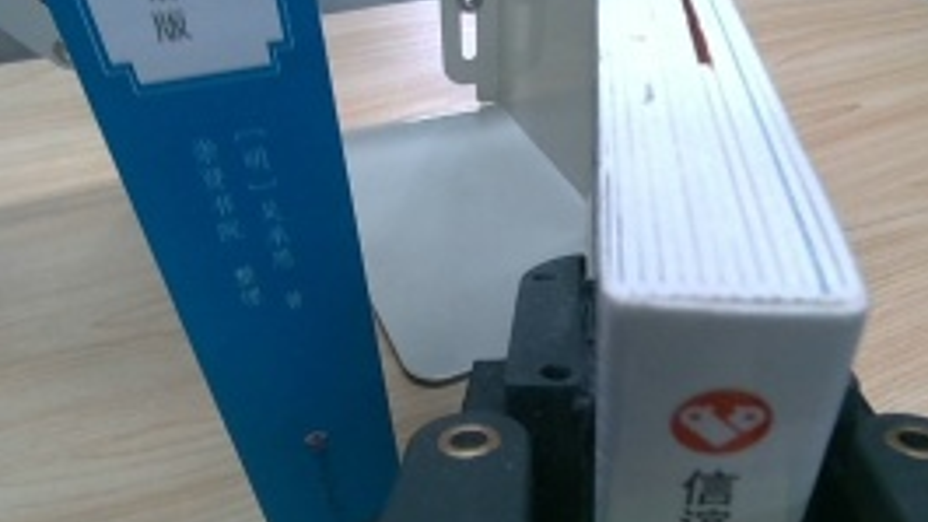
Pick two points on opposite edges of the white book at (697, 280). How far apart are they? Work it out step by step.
Real size ≈ 1.9 cm
Endpoints: (600, 280), (859, 280)
Size in pixels = 859 - 600 = 259 px
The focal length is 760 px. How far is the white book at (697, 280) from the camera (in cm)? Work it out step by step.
Depth = focal length × real size / size in pixels = 760 × 1.9 / 259 = 5.6 cm
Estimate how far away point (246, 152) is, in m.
0.099
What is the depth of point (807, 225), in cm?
6.1
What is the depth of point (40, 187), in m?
0.267
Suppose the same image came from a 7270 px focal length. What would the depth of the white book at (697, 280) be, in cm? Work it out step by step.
Depth = focal length × real size / size in pixels = 7270 × 1.9 / 259 = 53.3 cm
